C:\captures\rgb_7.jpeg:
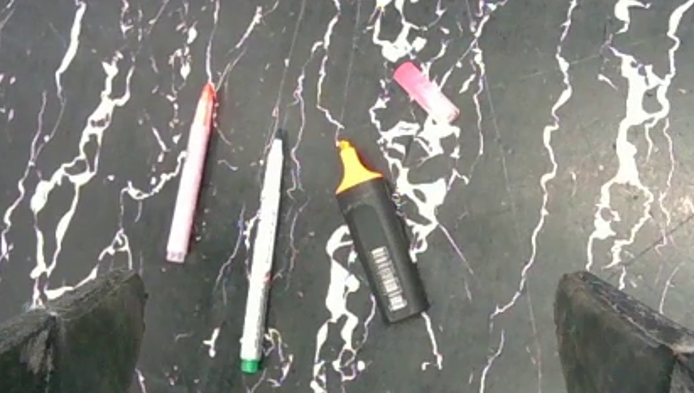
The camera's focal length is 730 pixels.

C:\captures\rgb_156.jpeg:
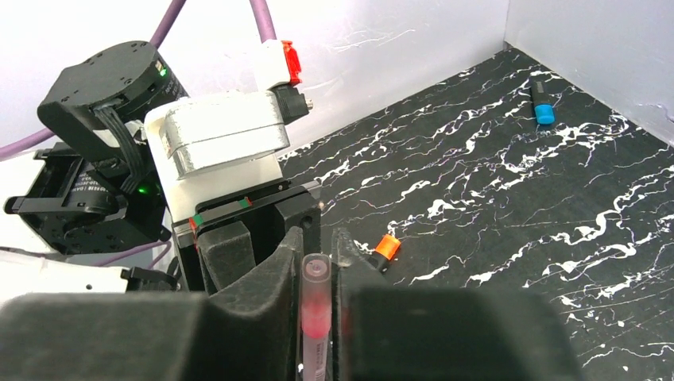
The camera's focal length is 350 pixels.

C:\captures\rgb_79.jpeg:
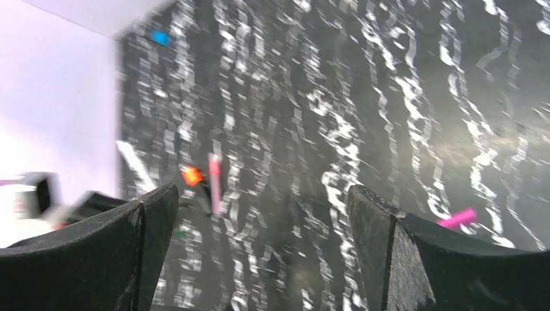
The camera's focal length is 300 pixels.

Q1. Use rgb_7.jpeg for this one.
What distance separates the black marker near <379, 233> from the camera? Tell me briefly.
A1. 378 mm, roughly.

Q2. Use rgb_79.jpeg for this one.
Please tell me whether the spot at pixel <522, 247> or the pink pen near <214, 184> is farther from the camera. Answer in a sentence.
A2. The pink pen near <214, 184> is farther.

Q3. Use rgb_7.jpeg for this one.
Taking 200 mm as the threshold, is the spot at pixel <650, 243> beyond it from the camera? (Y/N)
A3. Y

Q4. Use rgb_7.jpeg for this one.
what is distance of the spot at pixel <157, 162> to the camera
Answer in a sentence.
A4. It's about 452 mm away.

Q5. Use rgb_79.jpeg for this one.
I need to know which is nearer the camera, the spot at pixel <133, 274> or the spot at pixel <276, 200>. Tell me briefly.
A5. the spot at pixel <133, 274>

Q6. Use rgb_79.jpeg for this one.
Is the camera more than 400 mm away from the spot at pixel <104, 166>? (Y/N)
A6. Y

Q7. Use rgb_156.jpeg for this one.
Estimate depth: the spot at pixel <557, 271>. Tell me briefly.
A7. Maybe 447 mm.

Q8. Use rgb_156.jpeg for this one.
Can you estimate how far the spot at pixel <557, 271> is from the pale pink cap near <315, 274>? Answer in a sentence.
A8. They're about 459 mm apart.

